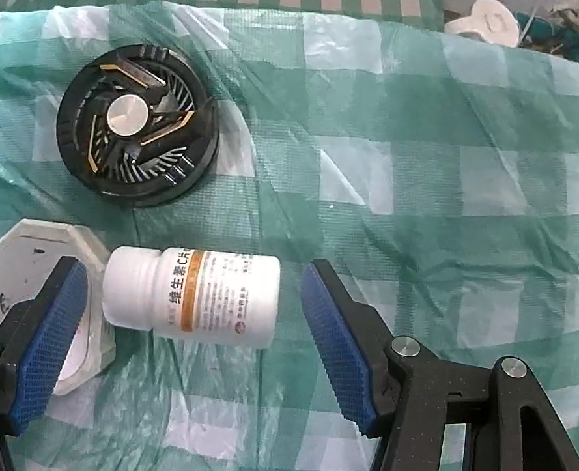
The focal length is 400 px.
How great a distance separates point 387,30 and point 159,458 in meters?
0.209

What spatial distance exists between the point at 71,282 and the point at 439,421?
95 mm

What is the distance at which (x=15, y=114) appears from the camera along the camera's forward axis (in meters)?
0.141

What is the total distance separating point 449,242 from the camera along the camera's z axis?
160 millimetres

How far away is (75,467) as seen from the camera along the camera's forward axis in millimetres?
144

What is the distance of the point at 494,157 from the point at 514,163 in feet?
0.042

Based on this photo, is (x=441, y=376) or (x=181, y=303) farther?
(x=181, y=303)

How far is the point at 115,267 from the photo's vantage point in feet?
0.397

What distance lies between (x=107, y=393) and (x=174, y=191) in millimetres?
89

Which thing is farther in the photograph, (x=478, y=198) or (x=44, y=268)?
(x=478, y=198)

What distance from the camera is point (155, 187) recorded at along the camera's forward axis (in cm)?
12.7

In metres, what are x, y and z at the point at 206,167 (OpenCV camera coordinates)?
(-0.029, -0.024, 0.139)

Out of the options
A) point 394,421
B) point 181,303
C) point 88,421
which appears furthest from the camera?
point 88,421

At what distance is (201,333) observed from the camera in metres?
0.123

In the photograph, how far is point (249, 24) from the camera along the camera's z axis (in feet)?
0.500

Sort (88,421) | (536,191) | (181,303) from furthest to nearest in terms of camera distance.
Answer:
(536,191)
(88,421)
(181,303)

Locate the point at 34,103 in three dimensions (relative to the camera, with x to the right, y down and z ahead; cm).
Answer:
(-11.0, -5.5, 14.2)

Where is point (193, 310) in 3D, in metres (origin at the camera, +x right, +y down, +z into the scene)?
(-0.029, 0.023, 0.120)

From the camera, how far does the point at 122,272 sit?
0.395 ft

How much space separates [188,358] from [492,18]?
80.6cm

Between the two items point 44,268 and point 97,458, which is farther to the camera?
point 97,458

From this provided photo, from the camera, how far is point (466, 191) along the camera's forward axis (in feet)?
0.529

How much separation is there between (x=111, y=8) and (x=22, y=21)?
4.8 centimetres
